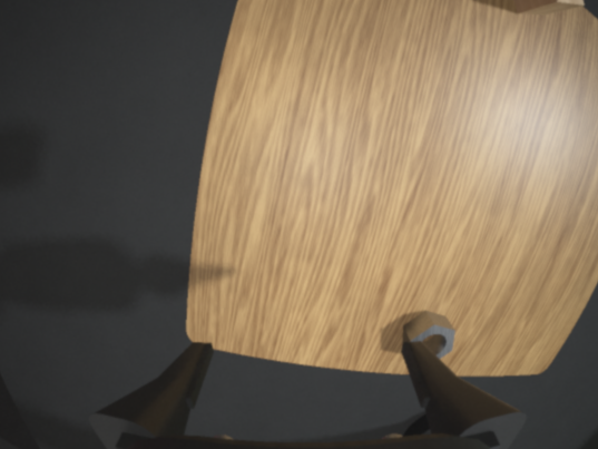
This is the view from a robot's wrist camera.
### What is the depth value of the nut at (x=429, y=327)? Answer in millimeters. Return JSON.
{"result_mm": 187}

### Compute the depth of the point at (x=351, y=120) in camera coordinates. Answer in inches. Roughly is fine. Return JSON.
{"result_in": 6}

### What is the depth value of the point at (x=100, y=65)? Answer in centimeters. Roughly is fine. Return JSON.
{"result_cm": 14}

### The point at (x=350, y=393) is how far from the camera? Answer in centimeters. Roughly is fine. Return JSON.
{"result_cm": 23}

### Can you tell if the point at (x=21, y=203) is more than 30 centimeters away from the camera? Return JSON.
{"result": false}

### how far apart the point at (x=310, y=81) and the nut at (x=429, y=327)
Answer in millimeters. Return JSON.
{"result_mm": 160}

